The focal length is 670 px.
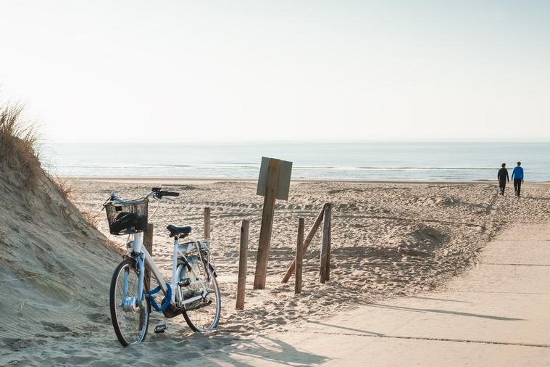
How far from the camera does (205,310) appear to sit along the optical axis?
9.07m

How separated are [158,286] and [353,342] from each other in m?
2.26

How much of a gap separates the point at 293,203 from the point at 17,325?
18198 mm

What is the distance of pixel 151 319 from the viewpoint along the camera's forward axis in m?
8.33

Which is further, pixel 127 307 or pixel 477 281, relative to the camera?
pixel 477 281

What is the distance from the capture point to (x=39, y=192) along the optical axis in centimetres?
1038

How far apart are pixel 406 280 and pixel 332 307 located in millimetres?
2913

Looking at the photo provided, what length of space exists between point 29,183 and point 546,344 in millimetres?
7533

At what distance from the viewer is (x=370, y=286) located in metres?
11.4

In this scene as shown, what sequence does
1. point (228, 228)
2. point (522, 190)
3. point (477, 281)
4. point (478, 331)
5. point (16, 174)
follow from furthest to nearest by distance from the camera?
point (522, 190) > point (228, 228) > point (477, 281) > point (16, 174) > point (478, 331)

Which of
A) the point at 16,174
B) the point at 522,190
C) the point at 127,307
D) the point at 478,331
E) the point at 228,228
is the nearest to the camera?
the point at 127,307

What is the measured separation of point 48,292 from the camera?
801cm

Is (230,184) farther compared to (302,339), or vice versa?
(230,184)

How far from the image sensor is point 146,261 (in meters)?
7.03

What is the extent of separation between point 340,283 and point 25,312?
19.1 ft

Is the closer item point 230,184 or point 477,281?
point 477,281

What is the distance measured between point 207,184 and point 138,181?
9.35 m

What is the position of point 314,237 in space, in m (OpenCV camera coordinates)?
(1.00, 1.36, 16.76)

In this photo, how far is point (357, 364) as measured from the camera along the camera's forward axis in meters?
6.53

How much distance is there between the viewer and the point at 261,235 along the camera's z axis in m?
10.9

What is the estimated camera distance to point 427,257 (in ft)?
47.6

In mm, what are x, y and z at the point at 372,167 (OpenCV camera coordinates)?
(10752, -1722, 73946)

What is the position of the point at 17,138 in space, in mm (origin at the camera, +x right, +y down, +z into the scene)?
(-4049, -701, 10469)
